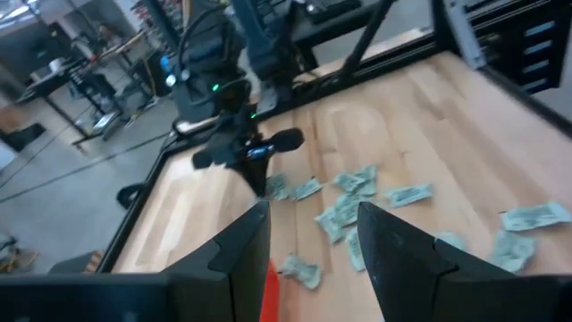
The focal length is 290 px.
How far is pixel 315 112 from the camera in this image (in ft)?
2.09

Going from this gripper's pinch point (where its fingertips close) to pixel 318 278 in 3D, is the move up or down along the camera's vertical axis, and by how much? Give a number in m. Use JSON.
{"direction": "down", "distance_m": 0.117}

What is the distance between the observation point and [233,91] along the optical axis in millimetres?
415

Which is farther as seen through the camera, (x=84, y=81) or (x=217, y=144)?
(x=84, y=81)

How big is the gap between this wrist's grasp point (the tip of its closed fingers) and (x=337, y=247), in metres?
0.28

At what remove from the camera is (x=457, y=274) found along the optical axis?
5.7 centimetres

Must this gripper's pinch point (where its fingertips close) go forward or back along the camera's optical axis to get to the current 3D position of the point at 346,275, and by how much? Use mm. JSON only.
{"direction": "forward", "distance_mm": 227}

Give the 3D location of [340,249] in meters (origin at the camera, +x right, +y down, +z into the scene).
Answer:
(0.065, 0.109, 0.364)

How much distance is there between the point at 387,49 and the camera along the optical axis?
0.68 metres

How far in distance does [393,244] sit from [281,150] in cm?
36.3

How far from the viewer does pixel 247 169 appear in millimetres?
464

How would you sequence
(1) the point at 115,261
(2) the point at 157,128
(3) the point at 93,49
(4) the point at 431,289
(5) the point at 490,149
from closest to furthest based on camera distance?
(4) the point at 431,289
(5) the point at 490,149
(1) the point at 115,261
(2) the point at 157,128
(3) the point at 93,49

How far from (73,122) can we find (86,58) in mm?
1023

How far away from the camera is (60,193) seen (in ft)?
10.29

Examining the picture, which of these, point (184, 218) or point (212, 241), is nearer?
point (212, 241)

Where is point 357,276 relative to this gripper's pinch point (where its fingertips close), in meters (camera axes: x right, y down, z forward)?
(0.069, 0.110, 0.220)

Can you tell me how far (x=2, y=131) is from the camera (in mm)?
4034

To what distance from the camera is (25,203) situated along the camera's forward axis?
330.2cm

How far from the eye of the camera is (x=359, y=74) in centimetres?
64.4

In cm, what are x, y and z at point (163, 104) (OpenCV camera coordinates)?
(-177.1, -83.6, 406.9)

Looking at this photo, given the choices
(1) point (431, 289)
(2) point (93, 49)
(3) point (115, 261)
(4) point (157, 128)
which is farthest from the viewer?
(2) point (93, 49)

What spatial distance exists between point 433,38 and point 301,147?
0.37m

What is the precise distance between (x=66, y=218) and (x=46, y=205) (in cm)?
66.0

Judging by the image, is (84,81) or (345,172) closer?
(345,172)

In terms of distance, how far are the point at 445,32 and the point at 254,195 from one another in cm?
50.2

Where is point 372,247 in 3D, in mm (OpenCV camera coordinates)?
(26, 26, 91)

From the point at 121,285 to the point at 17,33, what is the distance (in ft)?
15.62
